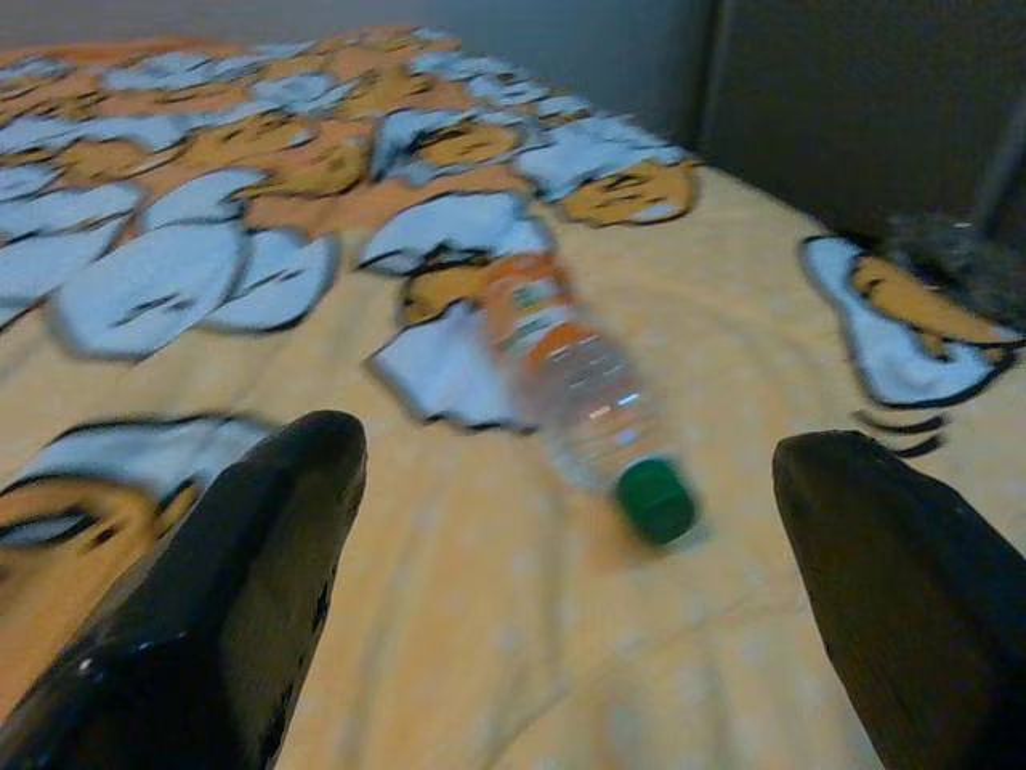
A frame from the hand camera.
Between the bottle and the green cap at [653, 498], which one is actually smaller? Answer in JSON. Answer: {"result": "green cap"}
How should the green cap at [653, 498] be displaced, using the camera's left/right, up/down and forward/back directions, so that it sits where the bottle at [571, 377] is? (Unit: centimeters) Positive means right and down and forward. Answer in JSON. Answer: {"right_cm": -2.6, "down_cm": -4.4, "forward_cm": 4.8}
